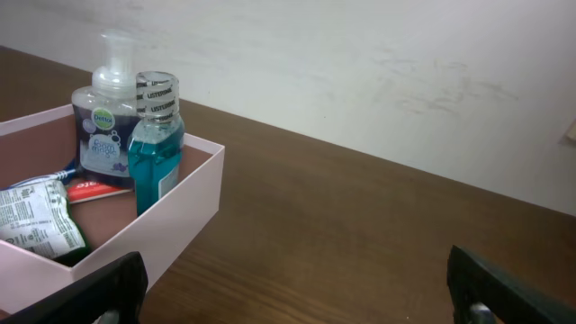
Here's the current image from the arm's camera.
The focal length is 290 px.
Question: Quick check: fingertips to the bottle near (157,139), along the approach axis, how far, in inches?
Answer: approx. 5.7 inches

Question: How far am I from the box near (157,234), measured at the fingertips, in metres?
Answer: approx. 0.181 metres

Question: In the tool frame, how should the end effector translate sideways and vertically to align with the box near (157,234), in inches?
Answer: left: 4.2 inches, then down: 3.3 inches

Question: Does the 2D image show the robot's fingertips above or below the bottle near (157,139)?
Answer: below

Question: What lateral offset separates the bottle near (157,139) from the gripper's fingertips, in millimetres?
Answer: left: 103 millimetres

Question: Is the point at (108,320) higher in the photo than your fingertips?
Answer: no

